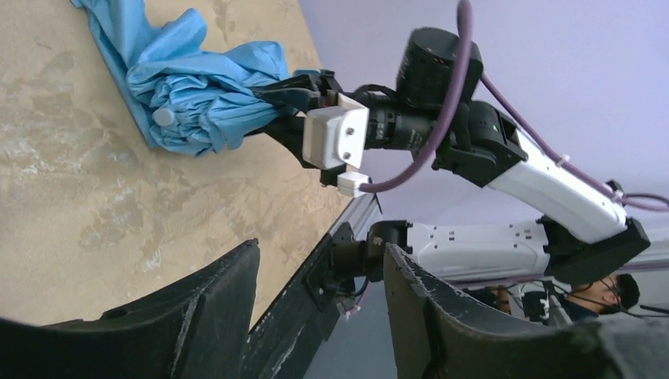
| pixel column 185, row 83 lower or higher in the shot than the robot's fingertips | higher |
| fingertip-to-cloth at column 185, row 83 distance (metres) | 0.240 |
